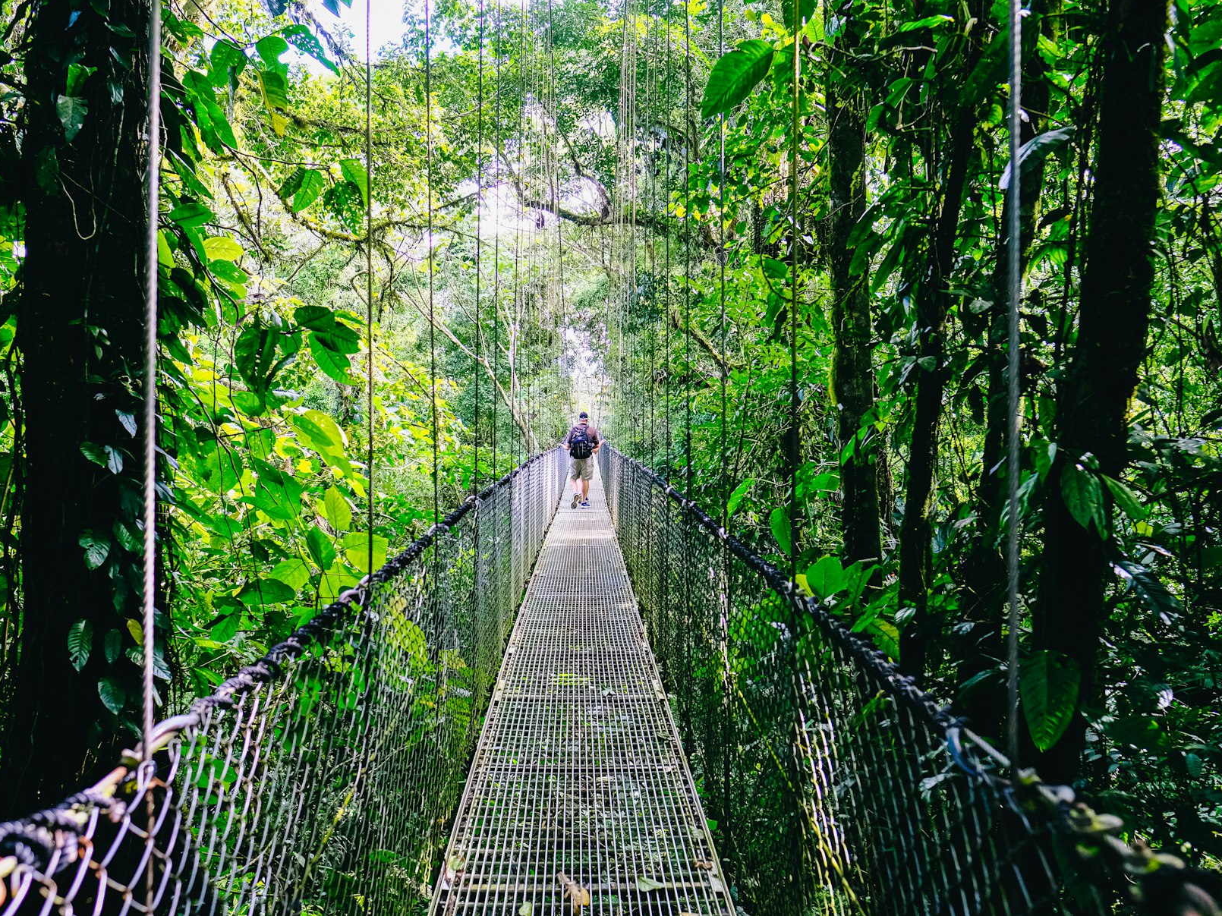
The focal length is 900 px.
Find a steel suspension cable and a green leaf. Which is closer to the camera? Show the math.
Steel suspension cable: pixel (429, 261), depth: about 520.5 cm
Green leaf: pixel (1047, 697), depth: about 231.1 cm
Comparison: 231.1 < 520.5
Answer: green leaf
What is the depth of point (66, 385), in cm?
292.5
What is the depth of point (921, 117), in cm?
373.0
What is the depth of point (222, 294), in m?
3.37
